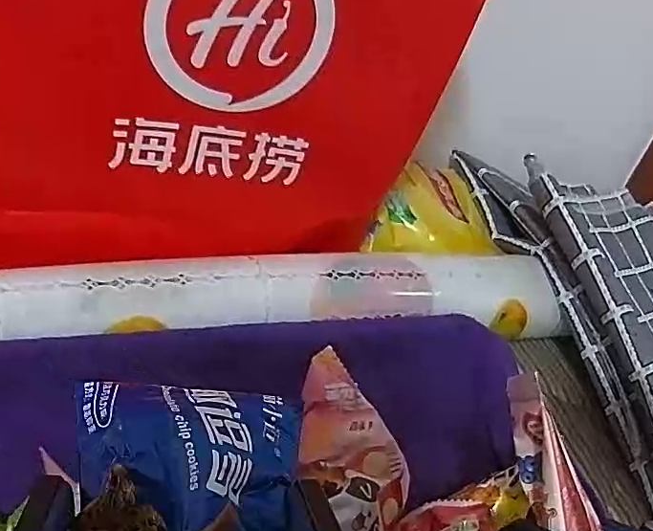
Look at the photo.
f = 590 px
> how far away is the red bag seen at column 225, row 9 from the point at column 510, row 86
About 12.9 in, straight-line.
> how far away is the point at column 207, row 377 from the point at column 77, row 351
About 2.4 in, straight-line.
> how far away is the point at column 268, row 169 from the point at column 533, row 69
About 12.3 in, straight-line.
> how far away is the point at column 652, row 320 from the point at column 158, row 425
About 18.3 in, straight-line.
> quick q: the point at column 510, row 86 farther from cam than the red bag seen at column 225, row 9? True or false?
true
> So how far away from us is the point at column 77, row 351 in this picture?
Estimated at 8.7 in.
